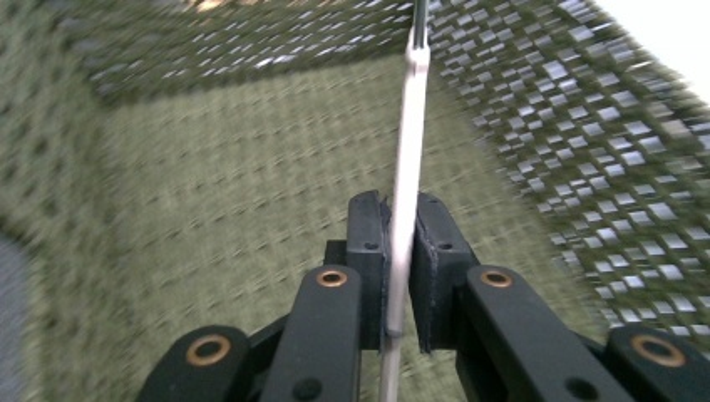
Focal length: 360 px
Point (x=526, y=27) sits 8.2 inches from the camera.
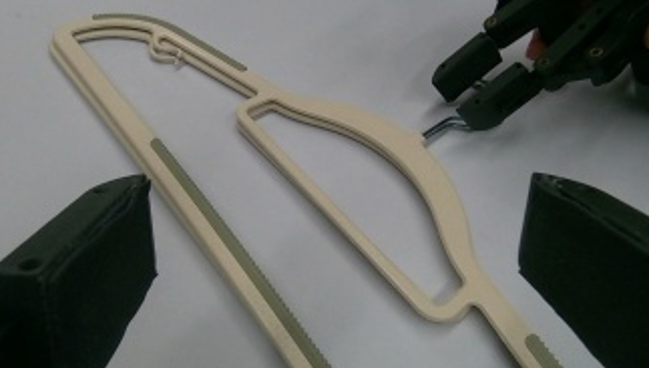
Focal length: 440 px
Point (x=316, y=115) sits 9.9 inches from the camera.
